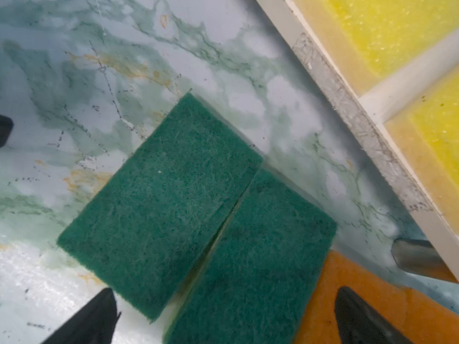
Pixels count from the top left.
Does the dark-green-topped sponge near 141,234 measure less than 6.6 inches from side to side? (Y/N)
Y
